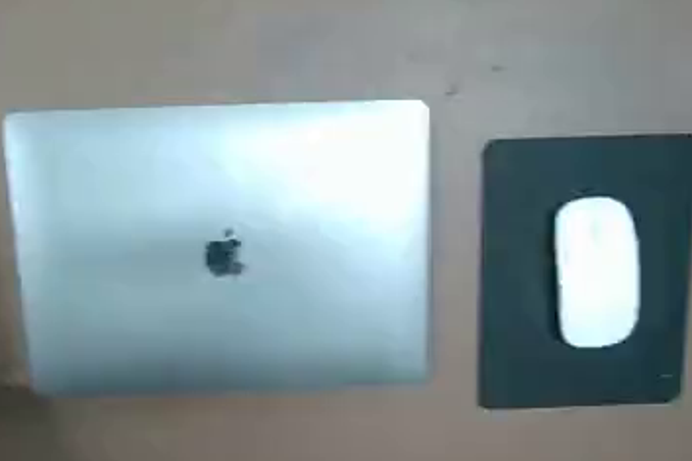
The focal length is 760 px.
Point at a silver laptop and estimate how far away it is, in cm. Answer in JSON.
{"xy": [212, 248], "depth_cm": 56.5}
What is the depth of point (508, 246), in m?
0.57
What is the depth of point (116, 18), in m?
0.53
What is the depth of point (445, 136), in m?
0.56
